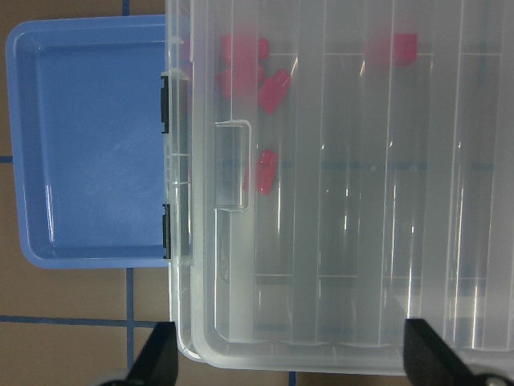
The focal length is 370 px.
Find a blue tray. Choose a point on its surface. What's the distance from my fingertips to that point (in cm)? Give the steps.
Where the fingertips would meet: at (287, 327), depth: about 16.0 cm
Blue tray: at (84, 80), depth: about 51.5 cm
Ahead = object depth - fingertip depth = 51.5 - 16.0 = 35.5 cm
Right of the fingertips: about -25.6 cm
Down from the fingertips: about -21.3 cm
Total distance = sqrt(ahead^2 + right^2 + down^2) = sqrt(35.5^2 + (-25.6)^2 + (-21.3)^2) = 48.7 cm
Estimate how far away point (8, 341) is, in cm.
55.3
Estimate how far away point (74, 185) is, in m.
0.53
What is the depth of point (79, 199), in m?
0.53
